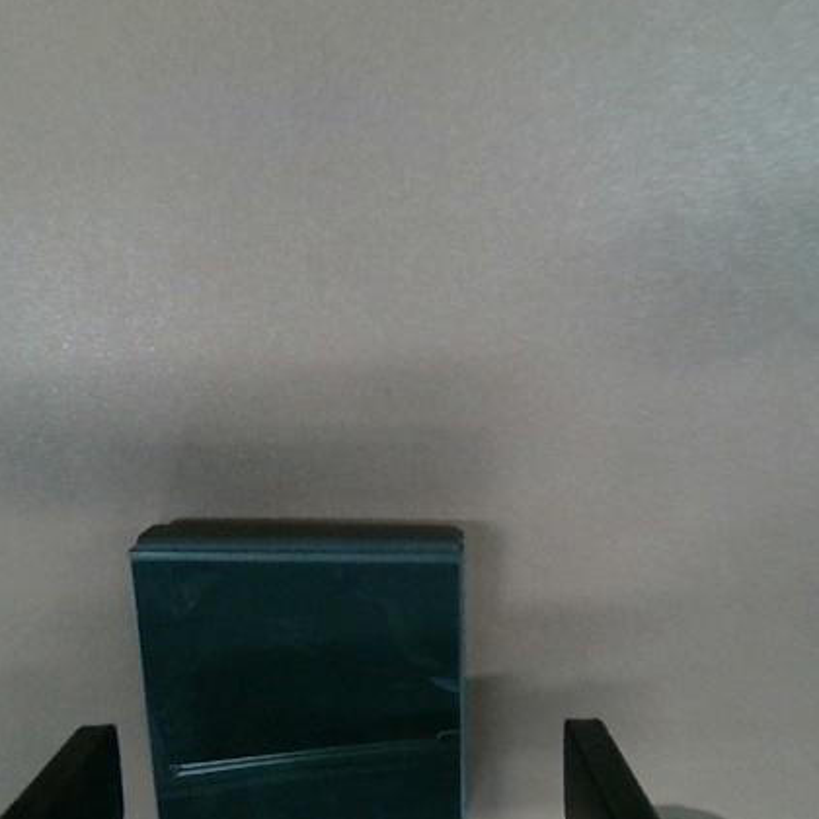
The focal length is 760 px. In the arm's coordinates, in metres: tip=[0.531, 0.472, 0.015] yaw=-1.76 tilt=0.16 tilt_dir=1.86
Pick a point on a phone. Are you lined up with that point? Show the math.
Phone: at (301, 702)
Spot straight below the gripper: (344, 731)
Offset right in the picture ≈ -0.010 m
Offset up in the picture ≈ 0.007 m
Picture right, in the arm's axes = (cos(yaw), sin(yaw)) = (cos(-1.76), sin(-1.76)) = (-0.188, -0.982)
Picture up, in the arm's axes = (-sin(yaw), cos(yaw)) = (0.982, -0.188)
Move = offset right × picture right + offset up × picture up = -0.010 × (-0.188, -0.982) + 0.007 × (0.982, -0.188) = (0.009, 0.009) m
New position = tip + move = (0.531, 0.472) + (0.009, 0.009) = (0.540, 0.481) m
Distance to move = √(0.009² + 0.009²) = 0.013 m
Lined up (within 0.02 m)? 0.013 < 0.02, so yes
